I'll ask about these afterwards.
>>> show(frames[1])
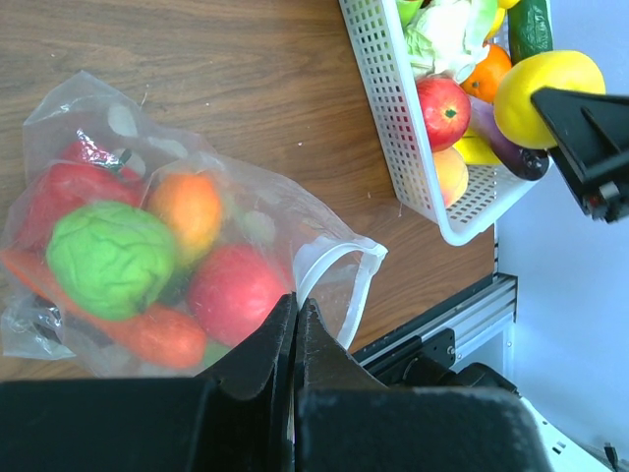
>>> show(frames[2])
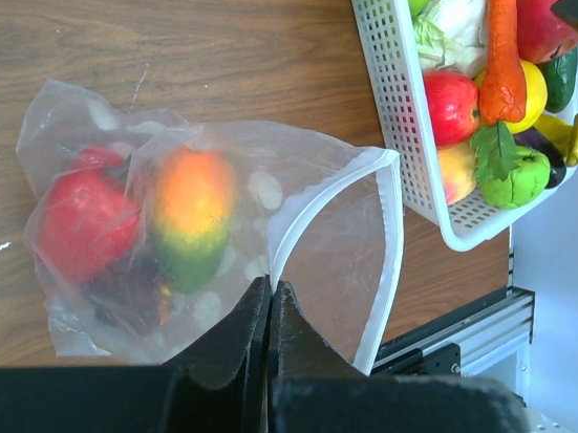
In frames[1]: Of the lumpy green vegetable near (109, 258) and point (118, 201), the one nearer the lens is the lumpy green vegetable near (109, 258).
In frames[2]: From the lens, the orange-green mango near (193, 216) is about 23.6 centimetres away.
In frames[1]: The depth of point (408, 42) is 39.2 centimetres.
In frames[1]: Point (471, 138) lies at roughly 49.5 centimetres from the camera.
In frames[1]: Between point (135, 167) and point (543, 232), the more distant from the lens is point (543, 232).
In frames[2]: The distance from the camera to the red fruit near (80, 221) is 24.8 centimetres.
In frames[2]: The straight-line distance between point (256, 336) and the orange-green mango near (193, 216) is 15.5 centimetres.
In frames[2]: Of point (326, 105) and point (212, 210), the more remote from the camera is point (326, 105).
